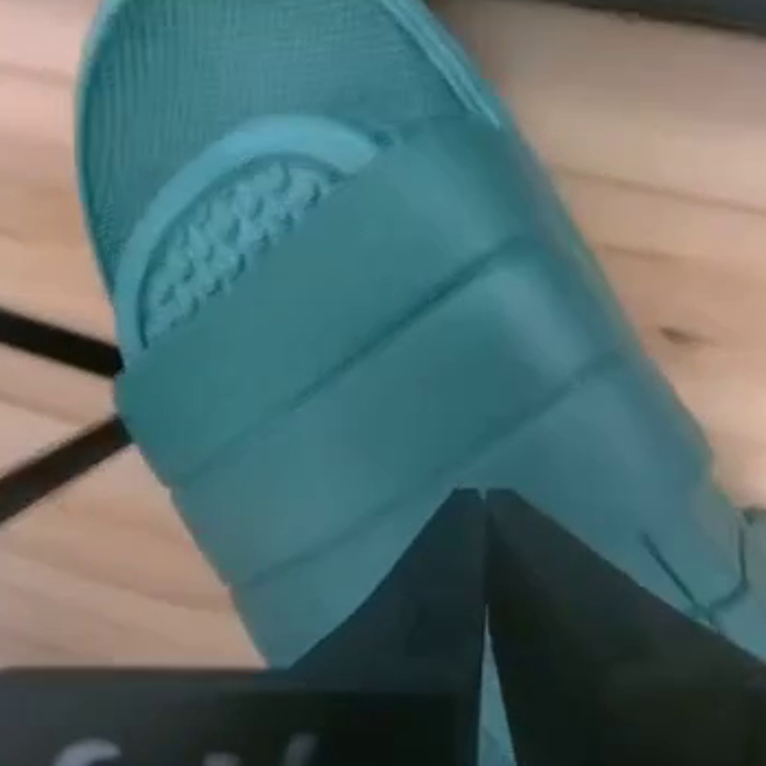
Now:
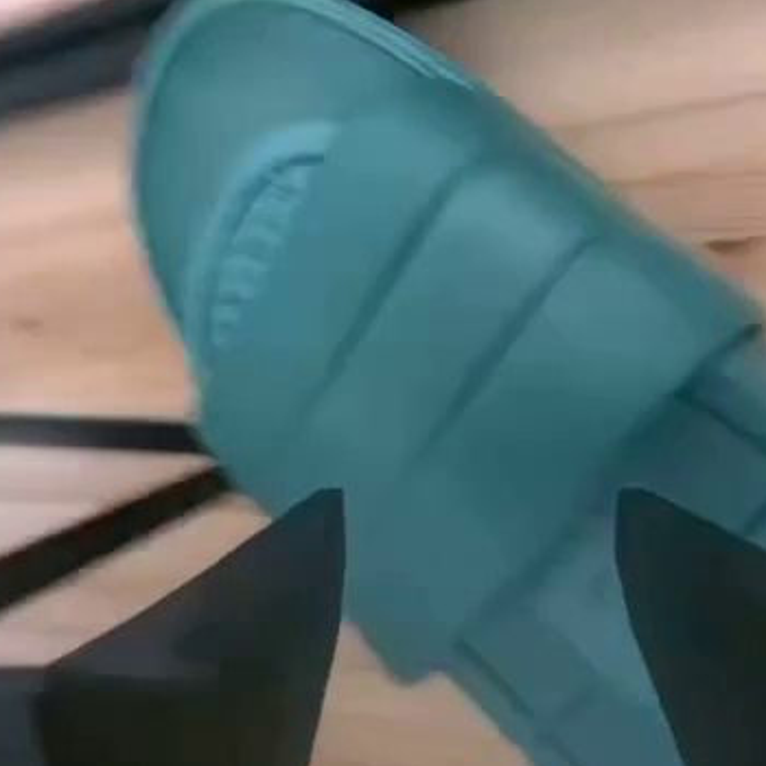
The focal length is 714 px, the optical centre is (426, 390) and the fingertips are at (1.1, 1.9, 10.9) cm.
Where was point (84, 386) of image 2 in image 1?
out of view
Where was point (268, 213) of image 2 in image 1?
[253, 201]
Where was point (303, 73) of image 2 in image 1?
[334, 56]
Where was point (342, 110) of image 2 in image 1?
[375, 126]
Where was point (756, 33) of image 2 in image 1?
[764, 150]
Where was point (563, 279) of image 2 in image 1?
[568, 395]
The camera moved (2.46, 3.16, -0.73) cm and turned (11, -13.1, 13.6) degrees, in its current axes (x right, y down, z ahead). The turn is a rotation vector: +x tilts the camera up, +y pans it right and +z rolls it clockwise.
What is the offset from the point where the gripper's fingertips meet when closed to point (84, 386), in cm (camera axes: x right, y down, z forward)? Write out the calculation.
Match in image 1: out of view, so can't triangulate
Estimated depth ≈ 24.1 cm
Right of the camera ≈ -11.7 cm
Down from the camera ≈ -0.1 cm
From the fingertips = (right, down, depth) − fingertips = (-11.7, -0.1, 24.1) − (1.1, 1.9, 10.9) = (-12.8, -2.0, 13.2) cm
Between the fingers? no
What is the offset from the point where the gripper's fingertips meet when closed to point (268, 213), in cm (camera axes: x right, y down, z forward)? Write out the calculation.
Match in image 1: (253, 201)
Lens distortion: small
Corrected for the turn = (253, 201) rotated by (-11, 13.1, -13.6) degrees = (400, 369)
Shift in y = 369 − 213 = 156 px
Pixels from centre = 369 − 390 = -21 px
Depth = (focal length × move down − pixels from centre × move ahead) ÷ shift = (714 × 3.16 − (-21) × (-0.73)) ÷ 156 = (2256.24 − 15.33) ÷ 156 = 2240.91 ÷ 156 = 14.4 cm
Right of the camera = (x − centre x) × depth ÷ focal length = (268 − 426) × 14.4 ÷ 714 = -3.2 cm
Down from the camera = (y − centre y) × depth ÷ focal length = (213 − 390) × 14.4 ÷ 714 = -3.6 cm
From the fingertips = (right, down, depth) − fingertips = (-3.2, -3.6, 14.4) − (1.1, 1.9, 10.9) = (-4.3, -5.5, 3.5) cm
Between the fingers? no
